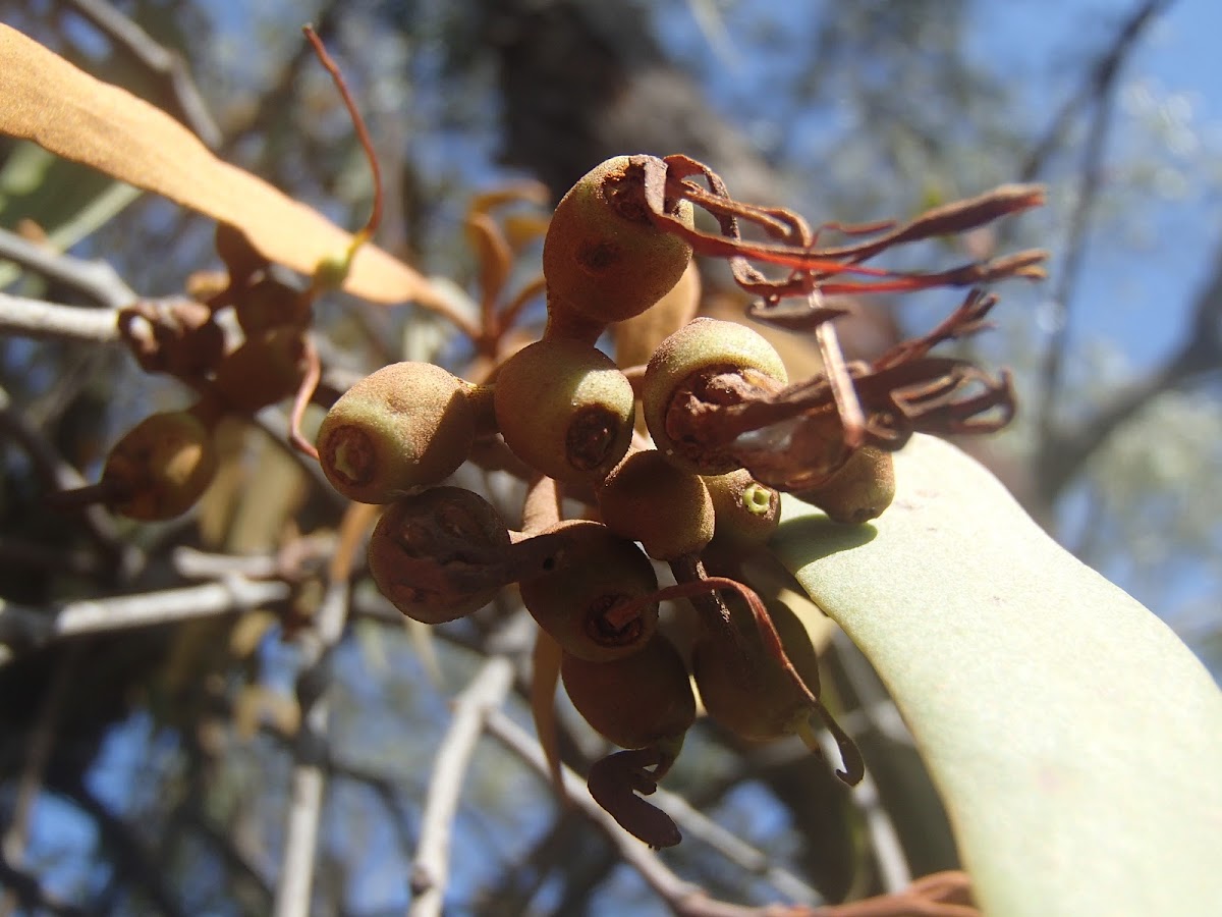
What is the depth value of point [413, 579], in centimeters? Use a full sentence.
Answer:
Point [413, 579] appears at a camera distance of 9.4 cm.
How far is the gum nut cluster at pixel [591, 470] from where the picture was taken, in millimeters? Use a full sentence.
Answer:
Looking through the camera, the gum nut cluster at pixel [591, 470] is about 96 mm away.
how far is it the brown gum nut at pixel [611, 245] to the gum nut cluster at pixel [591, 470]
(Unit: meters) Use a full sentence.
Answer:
Measured in 3D, the distance from the brown gum nut at pixel [611, 245] to the gum nut cluster at pixel [591, 470] is 0.014 m.
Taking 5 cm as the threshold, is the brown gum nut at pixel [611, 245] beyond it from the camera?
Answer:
Yes.
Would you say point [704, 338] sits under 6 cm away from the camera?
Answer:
No.
